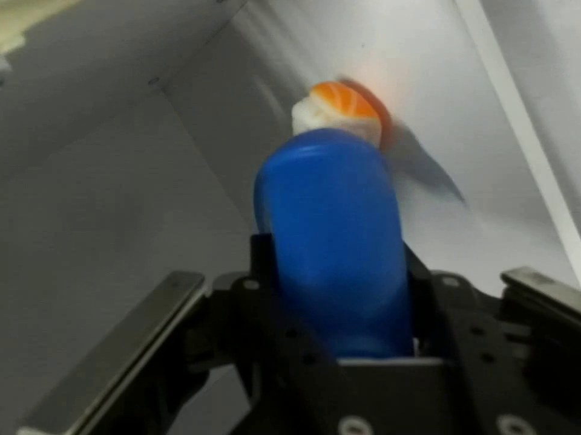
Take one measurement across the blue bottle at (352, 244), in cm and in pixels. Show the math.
Real span ≈ 4.0 cm
Opposite edges: (274, 256), (401, 237)
Span in the image = √((401 - 274)² + (256 - 237)²) = 128 px
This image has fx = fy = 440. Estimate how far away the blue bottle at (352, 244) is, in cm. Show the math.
Distance = focal length × real span / span in the image = 440 × 4.0 / 128 = 13.8 cm
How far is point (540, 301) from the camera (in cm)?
11.7
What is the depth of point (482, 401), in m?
0.076
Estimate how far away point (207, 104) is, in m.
0.311
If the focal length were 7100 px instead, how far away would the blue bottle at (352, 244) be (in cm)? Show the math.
Distance = focal length × real span / span in the image = 7100 × 4.0 / 128 = 221.9 cm
